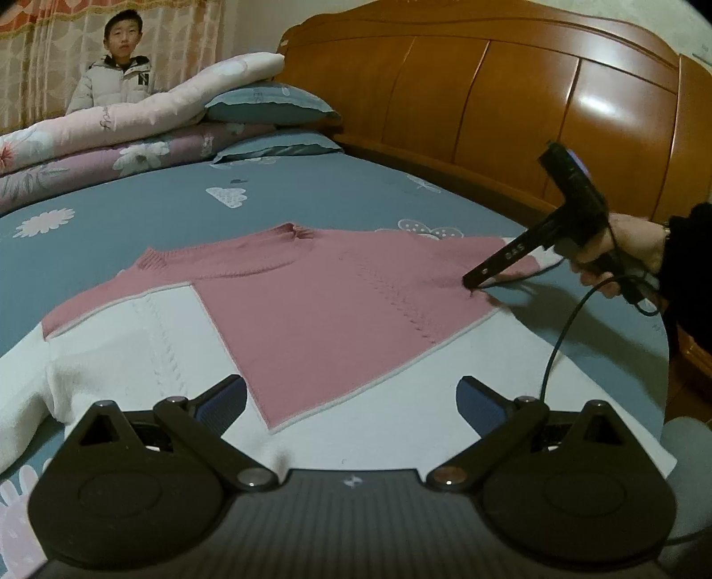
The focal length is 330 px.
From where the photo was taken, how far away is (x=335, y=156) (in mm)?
982

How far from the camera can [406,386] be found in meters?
0.25

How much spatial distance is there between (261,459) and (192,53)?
2.41 meters

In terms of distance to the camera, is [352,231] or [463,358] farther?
[352,231]

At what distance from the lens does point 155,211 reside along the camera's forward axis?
483 mm

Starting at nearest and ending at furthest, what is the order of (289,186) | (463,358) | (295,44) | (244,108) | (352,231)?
(463,358) → (352,231) → (289,186) → (244,108) → (295,44)

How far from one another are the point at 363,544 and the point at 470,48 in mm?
1005

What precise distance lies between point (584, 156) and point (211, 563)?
2.609 feet

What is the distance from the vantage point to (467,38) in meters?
0.67

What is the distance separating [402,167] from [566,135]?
0.47 meters

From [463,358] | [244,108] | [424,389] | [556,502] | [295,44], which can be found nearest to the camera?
[556,502]

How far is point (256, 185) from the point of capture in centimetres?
64.1

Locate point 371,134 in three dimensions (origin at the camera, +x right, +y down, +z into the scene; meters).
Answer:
(0.058, -0.522, 0.954)

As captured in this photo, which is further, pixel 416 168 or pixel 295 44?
pixel 295 44

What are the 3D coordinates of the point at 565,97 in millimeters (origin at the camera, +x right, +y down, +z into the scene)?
(480, -457, 528)

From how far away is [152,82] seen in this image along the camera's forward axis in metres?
1.06

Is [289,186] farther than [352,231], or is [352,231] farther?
[289,186]

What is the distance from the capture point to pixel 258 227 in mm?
463

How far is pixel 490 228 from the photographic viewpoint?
608 mm

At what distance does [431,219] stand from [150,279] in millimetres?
487

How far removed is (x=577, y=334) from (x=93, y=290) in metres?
0.57

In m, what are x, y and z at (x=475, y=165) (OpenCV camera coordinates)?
(0.303, -0.335, 0.736)

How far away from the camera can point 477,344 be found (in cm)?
30.2
